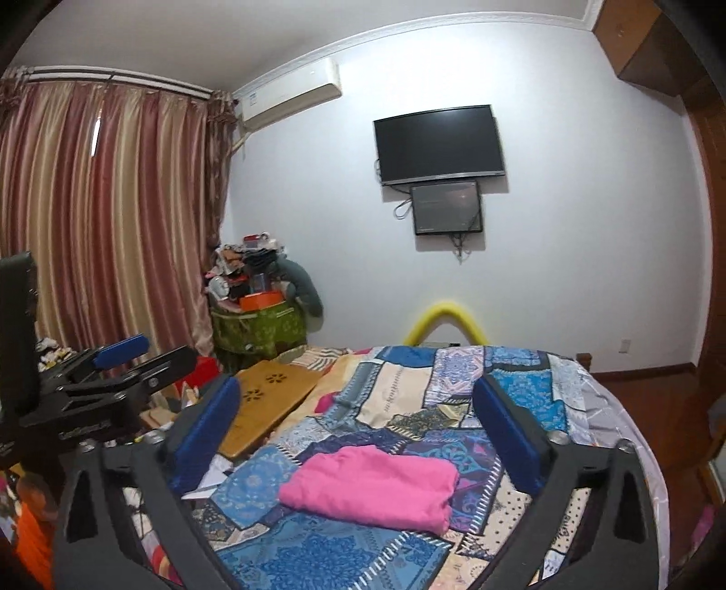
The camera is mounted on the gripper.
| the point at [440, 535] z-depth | 0.8 ft |
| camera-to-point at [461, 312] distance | 5.1 ft |
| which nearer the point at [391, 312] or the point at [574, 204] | the point at [574, 204] |
